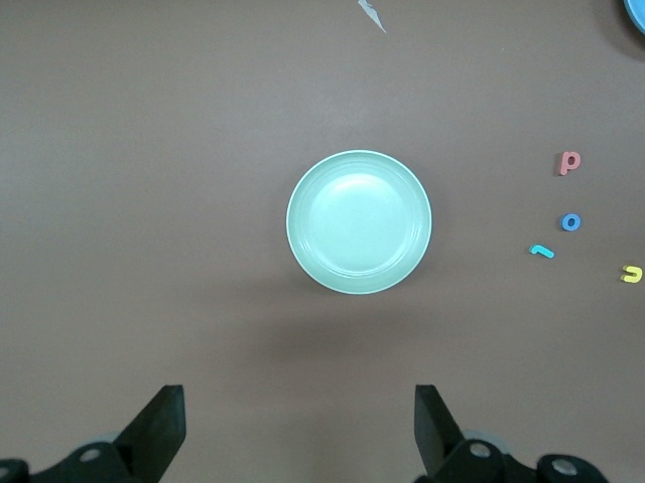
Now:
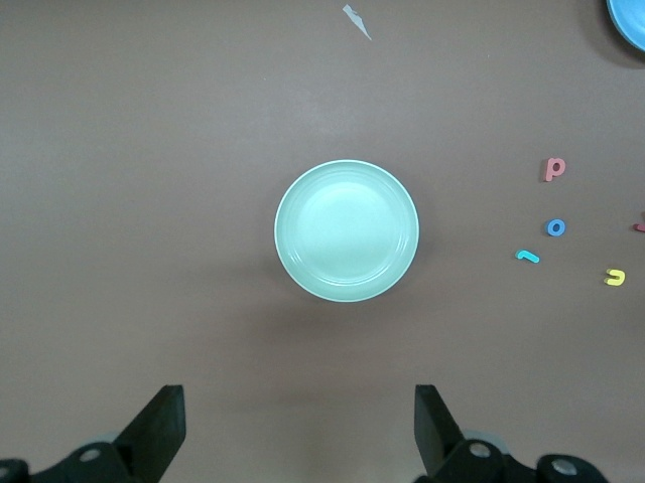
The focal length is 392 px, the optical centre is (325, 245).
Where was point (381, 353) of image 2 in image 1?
[392, 348]
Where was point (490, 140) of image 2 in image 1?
[504, 133]
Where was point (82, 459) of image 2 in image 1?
on the gripper
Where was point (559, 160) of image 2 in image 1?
[574, 154]
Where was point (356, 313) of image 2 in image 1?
[367, 306]
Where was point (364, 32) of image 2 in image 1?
[379, 25]
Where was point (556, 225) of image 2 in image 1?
[571, 220]
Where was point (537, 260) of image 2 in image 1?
[552, 255]
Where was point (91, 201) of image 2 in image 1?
[105, 189]
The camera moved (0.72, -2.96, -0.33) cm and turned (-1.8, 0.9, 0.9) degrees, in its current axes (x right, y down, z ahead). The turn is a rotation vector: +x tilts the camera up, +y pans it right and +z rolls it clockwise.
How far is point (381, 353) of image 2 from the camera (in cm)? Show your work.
Same point in image 1: (392, 348)
Lens distortion: small
Corrected for the turn = (392, 348) rotated by (1.8, -0.9, -0.9) degrees = (387, 334)
Parallax in y = 334 − 353 = -19 px
Pixels from centre = 334 − 245 = 89 px
Depth = (focal length × move down − pixels from centre × move ahead) ÷ parallax = (392 × (-2.96) − 89 × (-0.33)) ÷ (-19) = (-1160.32 − (-29.37)) ÷ (-19) = -1130.95 ÷ (-19) = 59.5 cm
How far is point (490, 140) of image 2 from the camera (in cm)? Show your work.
Same point in image 1: (504, 133)
Lens distortion: small
Corrected for the turn = (504, 133) rotated by (1.8, -0.9, -0.9) degrees = (496, 118)
Parallax in y = 118 − 140 = -22 px
Pixels from centre = 118 − 245 = -127 px
Depth = (focal length × move down − pixels from centre × move ahead) ÷ parallax = (392 × (-2.96) − (-127) × (-0.33)) ÷ (-22) = (-1160.32 − 41.91) ÷ (-22) = -1202.23 ÷ (-22) = 54.6 cm
